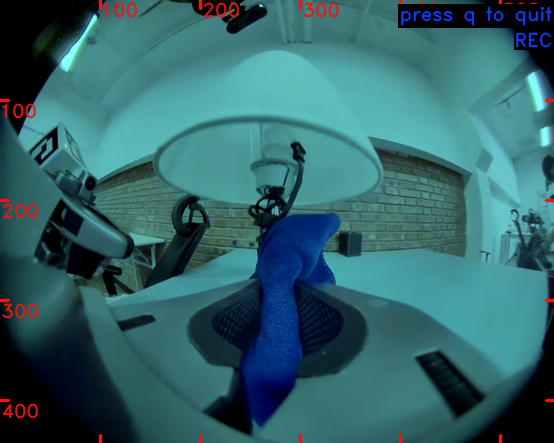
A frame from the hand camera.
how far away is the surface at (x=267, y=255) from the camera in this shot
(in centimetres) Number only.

10.6

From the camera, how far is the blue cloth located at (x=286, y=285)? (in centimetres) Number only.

9.5

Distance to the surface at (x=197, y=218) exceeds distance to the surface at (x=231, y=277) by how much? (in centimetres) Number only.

46.0

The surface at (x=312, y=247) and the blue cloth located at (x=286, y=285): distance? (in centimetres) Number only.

3.8

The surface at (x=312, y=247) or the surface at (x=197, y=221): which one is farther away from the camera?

surface at (x=197, y=221)

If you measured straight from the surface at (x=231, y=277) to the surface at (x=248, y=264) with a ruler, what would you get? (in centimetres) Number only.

13.0

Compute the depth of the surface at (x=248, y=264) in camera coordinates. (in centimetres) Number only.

48.7

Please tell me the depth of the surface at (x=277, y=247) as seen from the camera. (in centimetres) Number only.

10.7

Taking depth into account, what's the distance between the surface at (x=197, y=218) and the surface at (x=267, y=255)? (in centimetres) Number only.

90.0

